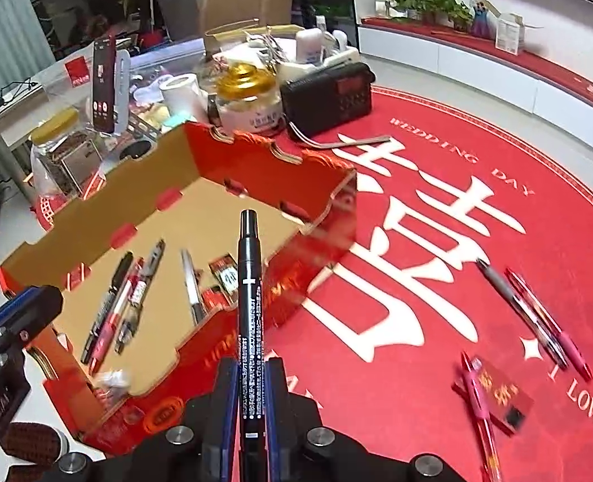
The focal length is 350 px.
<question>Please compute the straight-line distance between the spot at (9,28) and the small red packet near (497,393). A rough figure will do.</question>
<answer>100 inches</answer>
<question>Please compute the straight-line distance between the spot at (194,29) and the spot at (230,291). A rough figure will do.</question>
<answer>135 inches</answer>
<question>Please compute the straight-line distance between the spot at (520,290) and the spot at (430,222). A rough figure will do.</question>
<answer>5 inches</answer>
